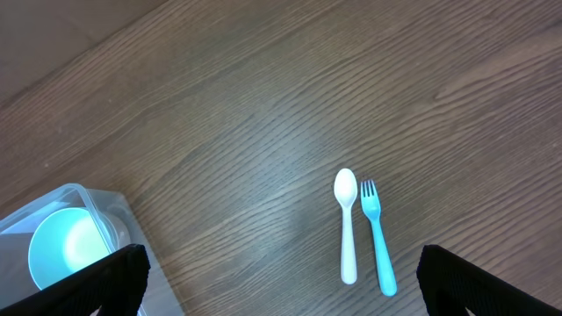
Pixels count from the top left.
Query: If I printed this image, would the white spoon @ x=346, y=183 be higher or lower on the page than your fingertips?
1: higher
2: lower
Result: 1
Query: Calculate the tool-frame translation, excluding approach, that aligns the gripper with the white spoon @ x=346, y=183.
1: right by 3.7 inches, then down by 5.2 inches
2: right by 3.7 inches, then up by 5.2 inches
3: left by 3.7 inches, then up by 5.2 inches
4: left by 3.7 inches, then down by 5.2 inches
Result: 1
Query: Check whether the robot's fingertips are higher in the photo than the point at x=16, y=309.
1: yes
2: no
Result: 1
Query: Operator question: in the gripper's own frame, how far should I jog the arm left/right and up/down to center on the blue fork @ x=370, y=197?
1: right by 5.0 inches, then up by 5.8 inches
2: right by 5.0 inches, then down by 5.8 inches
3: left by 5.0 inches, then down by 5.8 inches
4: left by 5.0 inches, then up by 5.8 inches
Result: 2
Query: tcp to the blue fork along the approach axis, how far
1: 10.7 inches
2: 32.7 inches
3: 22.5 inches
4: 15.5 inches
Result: 1
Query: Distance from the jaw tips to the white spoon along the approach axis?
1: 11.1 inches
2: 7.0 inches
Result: 1
